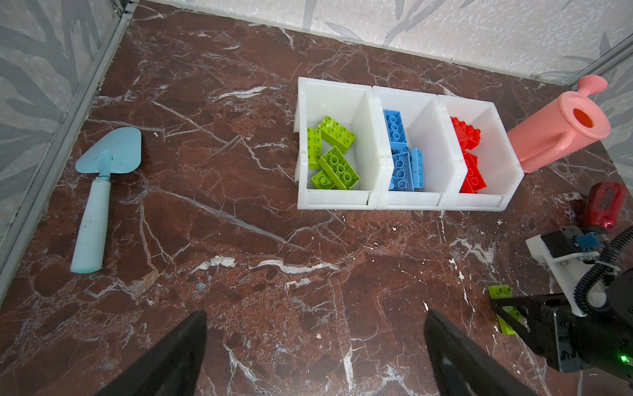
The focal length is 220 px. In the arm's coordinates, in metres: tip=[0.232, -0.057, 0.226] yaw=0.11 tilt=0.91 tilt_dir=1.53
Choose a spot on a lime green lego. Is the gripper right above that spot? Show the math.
Lime green lego: at (339, 136)
Spot straight below the gripper: (281, 313)
Error right in the picture ≈ 0.083 m
Error up in the picture ≈ 0.254 m
Picture right, in the arm's axes = (cos(yaw), sin(yaw)) = (cos(0.11), sin(0.11)) = (0.994, 0.110)
Picture up, in the arm's axes = (-sin(yaw), cos(yaw)) = (-0.110, 0.994)
Move = error right × picture right + error up × picture up = 0.083 × (0.994, 0.110) + 0.254 × (-0.110, 0.994) = (0.055, 0.262) m
Target = tip + move = (0.232, -0.057) + (0.055, 0.262) = (0.287, 0.205) m
Distance to move = √(0.055² + 0.262²) = 0.268 m
Lined up (within 0.02 m)? 0.268 ≥ 0.02, so no
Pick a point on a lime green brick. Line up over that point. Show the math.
Lime green brick: at (499, 292)
Spot straight below the gripper: (281, 313)
Error right in the picture ≈ 0.349 m
Error up in the picture ≈ 0.024 m
Picture right, in the arm's axes = (cos(yaw), sin(yaw)) = (cos(0.11), sin(0.11)) = (0.994, 0.110)
Picture up, in the arm's axes = (-sin(yaw), cos(yaw)) = (-0.110, 0.994)
Move = error right × picture right + error up × picture up = 0.349 × (0.994, 0.110) + 0.024 × (-0.110, 0.994) = (0.344, 0.062) m
Target = tip + move = (0.232, -0.057) + (0.344, 0.062) = (0.576, 0.005) m
Distance to move = √(0.344² + 0.062²) = 0.350 m
Lined up already (within 0.02 m)? 0.350 ≥ 0.02, so no
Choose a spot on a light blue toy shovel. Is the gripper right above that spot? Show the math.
Light blue toy shovel: at (113, 155)
Spot straight below the gripper: (281, 313)
Error right in the picture ≈ -0.232 m
Error up in the picture ≈ 0.178 m
Picture right, in the arm's axes = (cos(yaw), sin(yaw)) = (cos(0.11), sin(0.11)) = (0.994, 0.110)
Picture up, in the arm's axes = (-sin(yaw), cos(yaw)) = (-0.110, 0.994)
Move = error right × picture right + error up × picture up = -0.232 × (0.994, 0.110) + 0.178 × (-0.110, 0.994) = (-0.250, 0.151) m
Target = tip + move = (0.232, -0.057) + (-0.250, 0.151) = (-0.018, 0.094) m
Distance to move = √((-0.250)² + 0.151²) = 0.292 m
Lined up (within 0.02 m)? 0.292 ≥ 0.02, so no
